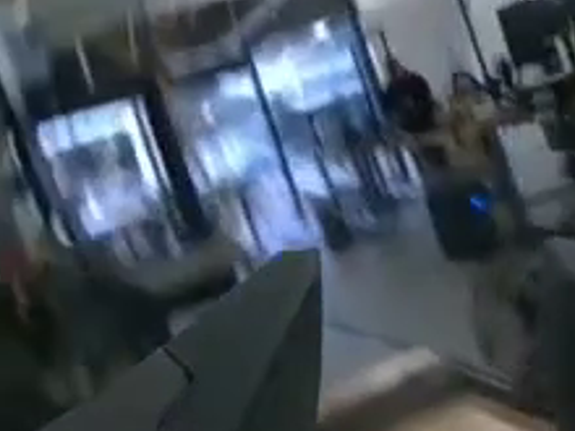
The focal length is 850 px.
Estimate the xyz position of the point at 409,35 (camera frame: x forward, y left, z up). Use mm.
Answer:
(5183, -765, 1128)

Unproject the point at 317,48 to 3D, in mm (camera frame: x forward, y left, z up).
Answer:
(5312, -198, 1063)

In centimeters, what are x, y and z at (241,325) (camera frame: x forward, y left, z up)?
(8.1, 0.4, -1.0)

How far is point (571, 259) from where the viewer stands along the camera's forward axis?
0.313ft

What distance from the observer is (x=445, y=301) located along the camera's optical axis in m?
4.523

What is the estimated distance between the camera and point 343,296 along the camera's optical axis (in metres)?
5.369

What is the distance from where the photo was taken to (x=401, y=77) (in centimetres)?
521.7

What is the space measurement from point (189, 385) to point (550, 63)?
4901 millimetres

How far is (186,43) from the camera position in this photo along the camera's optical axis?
5.461m

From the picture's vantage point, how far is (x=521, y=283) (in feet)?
9.541

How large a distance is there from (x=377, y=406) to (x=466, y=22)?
4.552 m

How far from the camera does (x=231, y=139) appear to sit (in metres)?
5.483

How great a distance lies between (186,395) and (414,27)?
5.296m

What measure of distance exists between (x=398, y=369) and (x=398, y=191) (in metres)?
4.361

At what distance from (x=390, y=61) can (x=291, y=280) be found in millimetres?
5265

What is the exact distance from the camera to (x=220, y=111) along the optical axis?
5469 millimetres

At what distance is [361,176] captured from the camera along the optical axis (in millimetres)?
5335
